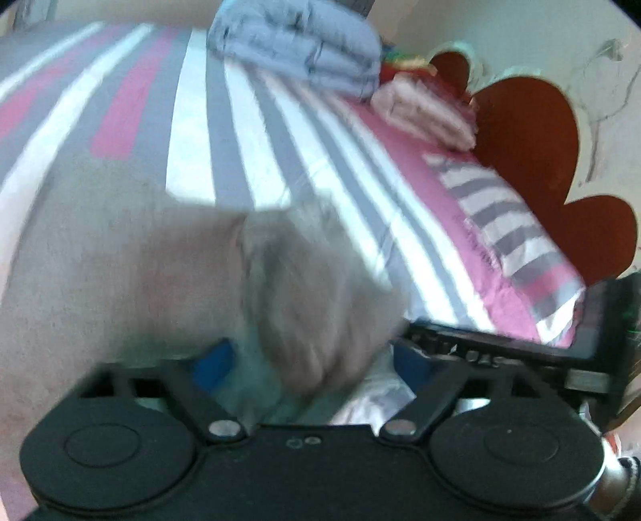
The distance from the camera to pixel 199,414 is 6.4 cm.
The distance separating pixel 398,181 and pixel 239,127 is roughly 34.6 cm.
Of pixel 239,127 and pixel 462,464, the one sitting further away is pixel 239,127.
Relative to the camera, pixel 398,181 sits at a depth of 59.5 cm.
